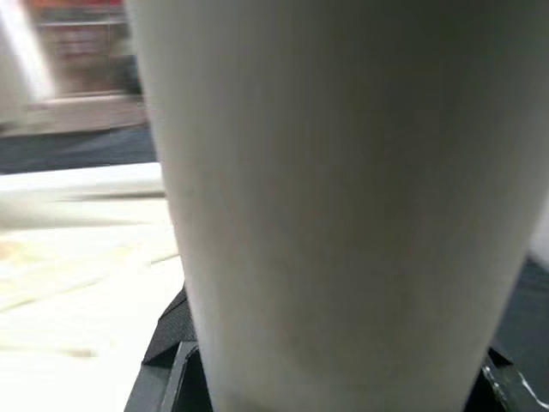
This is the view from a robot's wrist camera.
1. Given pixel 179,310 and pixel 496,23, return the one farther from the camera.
Pixel 179,310
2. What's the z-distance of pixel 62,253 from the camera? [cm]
Roughly 34.1 centimetres
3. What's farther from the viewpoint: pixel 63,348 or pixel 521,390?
Pixel 63,348
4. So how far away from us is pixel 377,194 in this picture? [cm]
Roughly 4.1 centimetres
